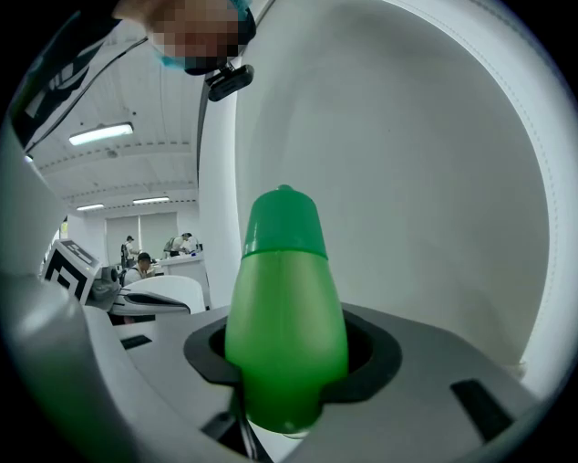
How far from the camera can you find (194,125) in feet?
5.465

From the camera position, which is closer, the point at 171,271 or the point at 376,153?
the point at 376,153

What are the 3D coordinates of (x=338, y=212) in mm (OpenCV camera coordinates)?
(77, -30, 207)

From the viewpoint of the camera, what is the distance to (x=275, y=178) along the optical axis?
0.345m

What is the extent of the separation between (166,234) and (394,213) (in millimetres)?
6666

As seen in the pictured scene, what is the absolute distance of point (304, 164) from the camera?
0.816 feet

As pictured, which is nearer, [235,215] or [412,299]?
[412,299]

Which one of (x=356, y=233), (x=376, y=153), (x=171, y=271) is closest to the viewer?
(x=376, y=153)

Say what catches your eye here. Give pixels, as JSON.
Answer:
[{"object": "bottle", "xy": [283, 317]}]

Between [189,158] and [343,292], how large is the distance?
378.6cm

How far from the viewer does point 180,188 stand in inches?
142.15

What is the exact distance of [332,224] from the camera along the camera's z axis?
22.0cm

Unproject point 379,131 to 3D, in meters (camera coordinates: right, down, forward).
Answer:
(0.112, -0.125, 0.130)

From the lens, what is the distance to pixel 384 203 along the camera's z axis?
0.149m

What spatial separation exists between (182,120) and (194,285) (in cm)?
265.5

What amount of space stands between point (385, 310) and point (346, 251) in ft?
0.343

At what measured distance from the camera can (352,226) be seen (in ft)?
0.627

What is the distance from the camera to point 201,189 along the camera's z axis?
62.6cm
